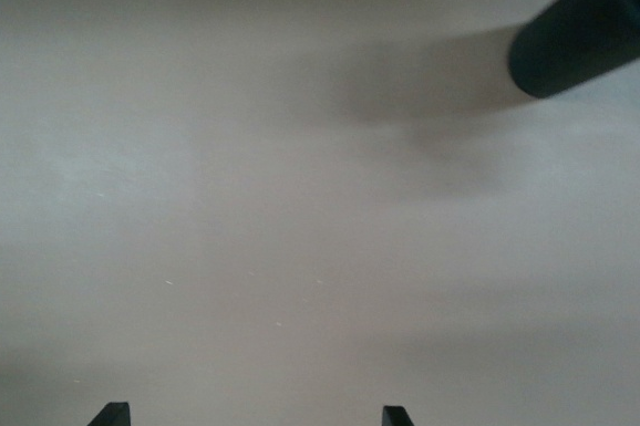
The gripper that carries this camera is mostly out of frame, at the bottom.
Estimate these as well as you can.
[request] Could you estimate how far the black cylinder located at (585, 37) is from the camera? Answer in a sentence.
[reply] The black cylinder located at (585, 37) is at a depth of 15.3 inches.
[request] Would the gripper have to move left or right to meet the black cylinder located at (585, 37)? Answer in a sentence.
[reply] With respect to the fingers, the black cylinder located at (585, 37) is located on the right.
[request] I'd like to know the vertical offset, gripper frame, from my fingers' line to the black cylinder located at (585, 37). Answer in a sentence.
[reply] In the tool frame, the up-or-down offset from the tool line to the black cylinder located at (585, 37) is 9.3 inches up.
